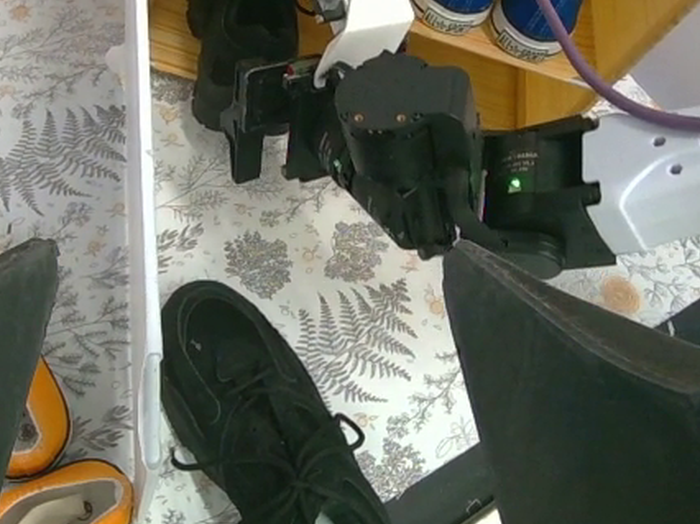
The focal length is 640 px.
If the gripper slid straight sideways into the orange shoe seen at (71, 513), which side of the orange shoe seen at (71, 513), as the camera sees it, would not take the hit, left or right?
left
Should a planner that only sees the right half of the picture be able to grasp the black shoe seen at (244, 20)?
no
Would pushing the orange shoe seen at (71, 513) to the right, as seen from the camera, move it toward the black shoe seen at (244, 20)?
yes
